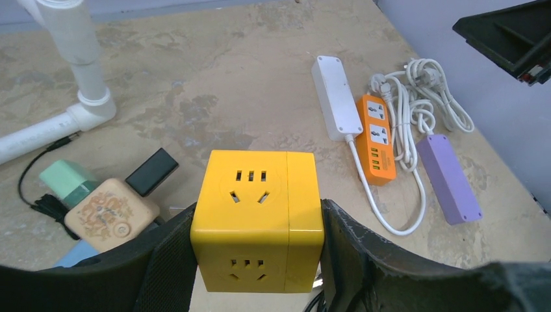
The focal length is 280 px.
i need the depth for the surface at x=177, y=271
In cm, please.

10.4 centimetres

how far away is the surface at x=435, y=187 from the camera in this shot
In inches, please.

19.4 inches

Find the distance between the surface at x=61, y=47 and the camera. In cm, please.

24.8 centimetres

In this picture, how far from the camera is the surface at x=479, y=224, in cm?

49.3 centimetres

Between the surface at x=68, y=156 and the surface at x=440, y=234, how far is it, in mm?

550 millimetres

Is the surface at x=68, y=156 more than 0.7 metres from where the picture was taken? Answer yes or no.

no

